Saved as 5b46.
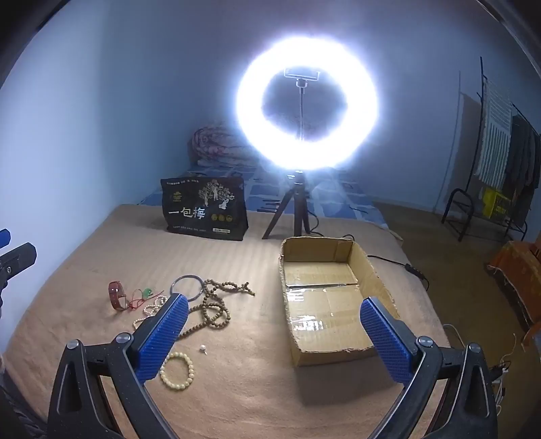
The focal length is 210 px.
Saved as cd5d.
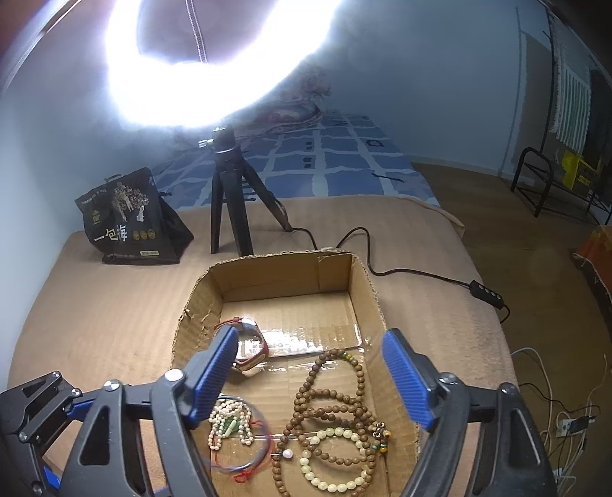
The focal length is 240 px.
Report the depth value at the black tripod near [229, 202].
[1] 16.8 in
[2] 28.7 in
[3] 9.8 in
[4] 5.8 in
[3] 9.8 in
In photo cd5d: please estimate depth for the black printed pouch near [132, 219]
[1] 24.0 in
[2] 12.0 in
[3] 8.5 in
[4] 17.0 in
[2] 12.0 in
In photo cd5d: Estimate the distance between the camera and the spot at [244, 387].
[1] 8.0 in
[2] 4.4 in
[1] 8.0 in
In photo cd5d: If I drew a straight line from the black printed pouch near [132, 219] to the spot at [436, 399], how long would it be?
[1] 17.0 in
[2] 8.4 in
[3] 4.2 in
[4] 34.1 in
[1] 17.0 in
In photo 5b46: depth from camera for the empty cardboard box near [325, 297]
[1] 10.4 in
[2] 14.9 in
[2] 14.9 in
